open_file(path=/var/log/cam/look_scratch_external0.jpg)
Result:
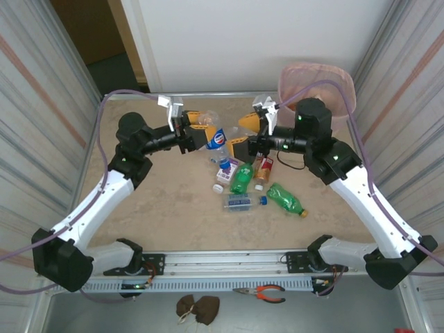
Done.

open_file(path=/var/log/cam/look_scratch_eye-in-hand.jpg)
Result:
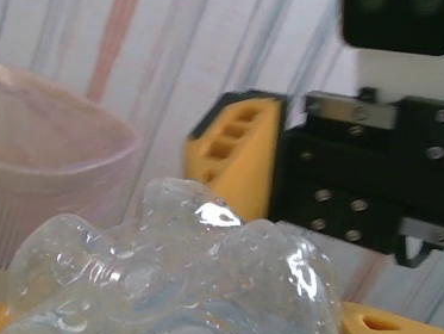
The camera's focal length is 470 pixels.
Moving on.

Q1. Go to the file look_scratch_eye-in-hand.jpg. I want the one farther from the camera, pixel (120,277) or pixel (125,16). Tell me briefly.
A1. Looks like pixel (125,16).

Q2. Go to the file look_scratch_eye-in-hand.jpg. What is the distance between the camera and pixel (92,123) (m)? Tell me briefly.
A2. Around 0.552 m.

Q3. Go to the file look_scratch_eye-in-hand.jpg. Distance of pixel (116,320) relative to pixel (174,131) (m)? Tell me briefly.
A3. Around 0.702 m.

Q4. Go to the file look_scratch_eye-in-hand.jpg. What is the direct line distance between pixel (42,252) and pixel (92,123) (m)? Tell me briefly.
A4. Just about 0.501 m.

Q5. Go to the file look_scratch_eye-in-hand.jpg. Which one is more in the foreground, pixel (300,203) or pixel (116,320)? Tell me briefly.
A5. That would be pixel (116,320).

